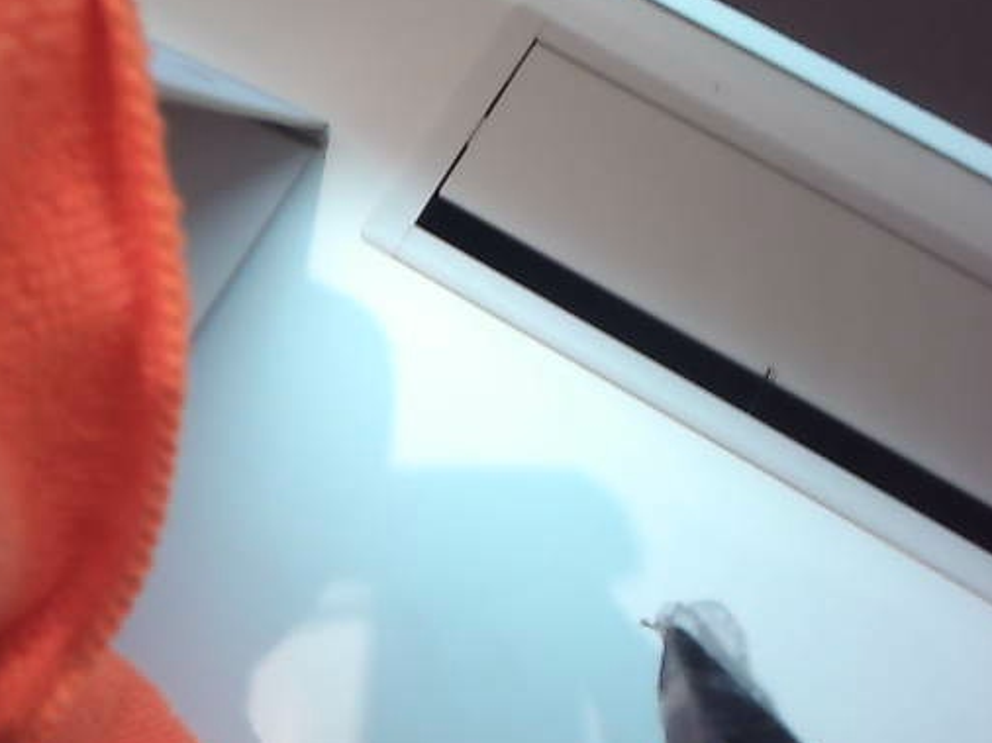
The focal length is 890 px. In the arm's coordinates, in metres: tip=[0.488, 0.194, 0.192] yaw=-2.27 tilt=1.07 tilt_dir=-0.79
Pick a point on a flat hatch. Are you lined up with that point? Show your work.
Flat hatch: pixel (740, 259)
Spot straight below the gripper: (269, 733)
Gap right in the image ~ 0.144 m
Gap up in the image ~ 0.149 m
Image right, in the arm's axes = (cos(yaw), sin(yaw)) = (cos(-2.27), sin(-2.27)) = (-0.644, -0.765)
Image up, in the arm's axes = (-sin(yaw), cos(yaw)) = (0.765, -0.644)
Move = gap right * image right + gap up * image up = 0.144 * (-0.644, -0.765) + 0.149 * (0.765, -0.644) = (0.021, -0.206) m
New position = tip + move = (0.488, 0.194) + (0.021, -0.206) = (0.509, -0.012) m
Distance to move = sqrt(0.021**2 + (-0.206)**2) = 0.207 m
Lined up (within 0.02 m)? 0.207 >= 0.02, so no
